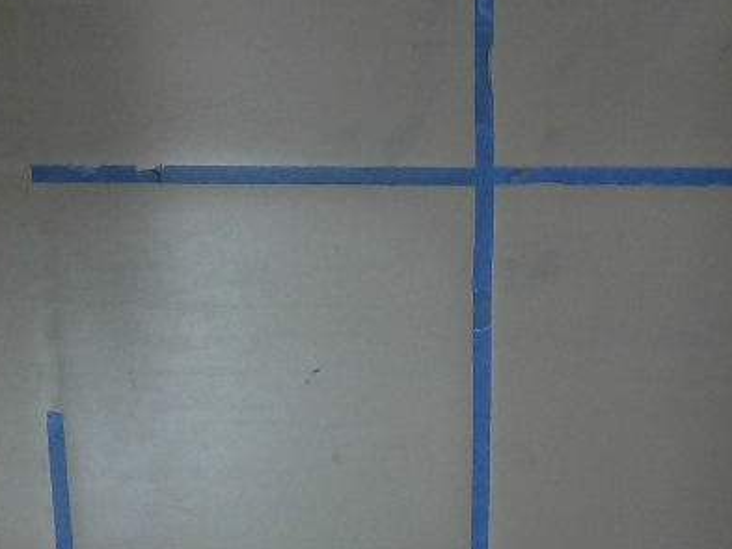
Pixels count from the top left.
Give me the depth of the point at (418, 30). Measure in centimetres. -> 45.6
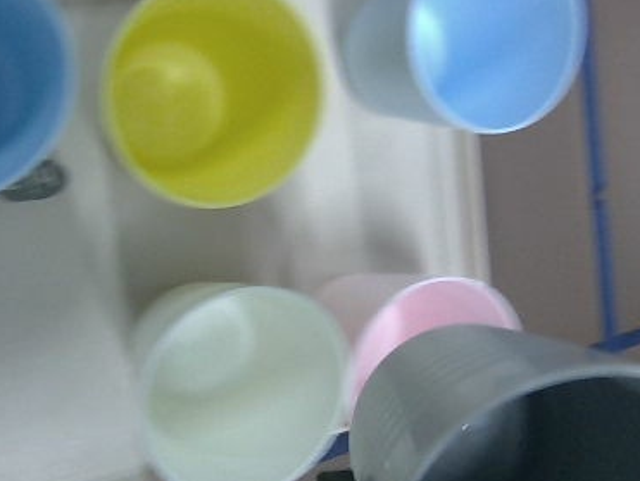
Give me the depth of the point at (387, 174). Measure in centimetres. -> 38.1
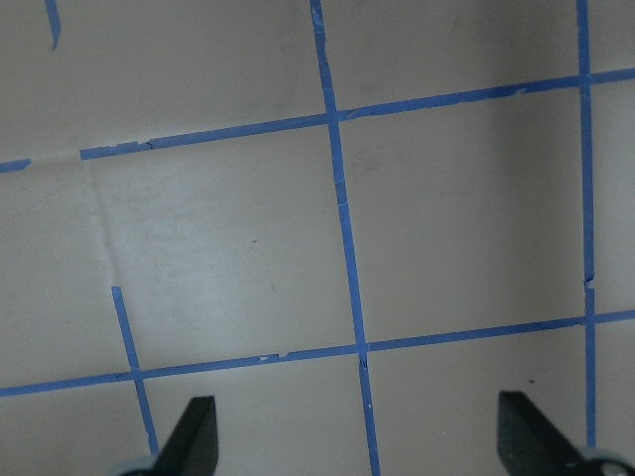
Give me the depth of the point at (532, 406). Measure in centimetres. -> 13.3
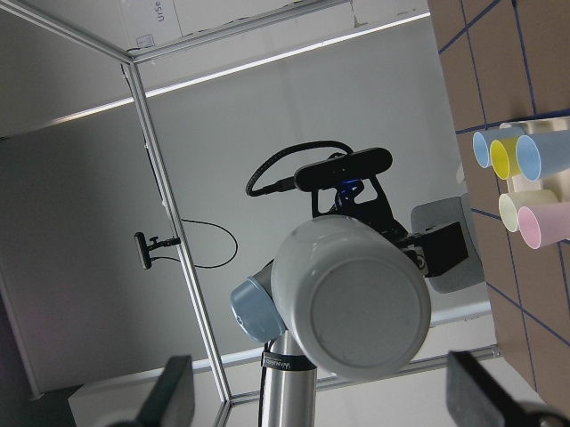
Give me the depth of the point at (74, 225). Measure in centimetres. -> 266.6
